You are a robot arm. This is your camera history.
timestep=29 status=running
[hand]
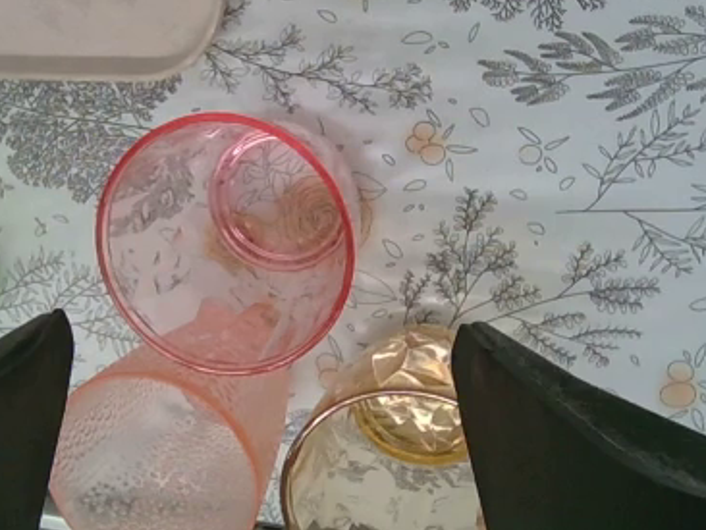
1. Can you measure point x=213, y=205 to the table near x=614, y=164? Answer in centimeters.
16.0 cm
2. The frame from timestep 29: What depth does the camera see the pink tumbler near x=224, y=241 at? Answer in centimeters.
32.5 cm
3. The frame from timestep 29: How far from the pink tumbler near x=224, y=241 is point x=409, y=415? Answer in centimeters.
10.8 cm
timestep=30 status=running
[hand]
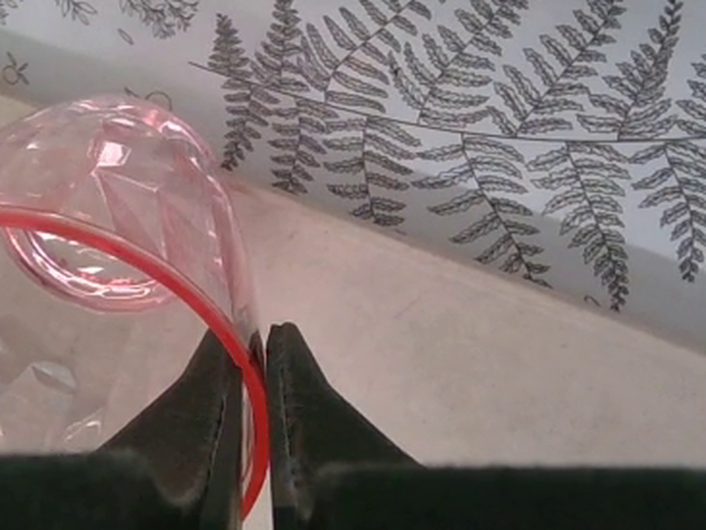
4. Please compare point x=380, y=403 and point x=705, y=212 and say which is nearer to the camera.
Point x=705, y=212
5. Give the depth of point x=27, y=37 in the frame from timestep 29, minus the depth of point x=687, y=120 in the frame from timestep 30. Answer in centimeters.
13.0 cm
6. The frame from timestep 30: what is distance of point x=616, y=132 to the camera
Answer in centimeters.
18.5 cm
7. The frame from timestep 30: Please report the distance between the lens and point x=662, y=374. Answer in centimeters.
19.8 cm
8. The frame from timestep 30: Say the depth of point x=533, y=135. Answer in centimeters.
19.0 cm
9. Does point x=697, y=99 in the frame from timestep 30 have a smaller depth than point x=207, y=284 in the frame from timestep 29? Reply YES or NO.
YES
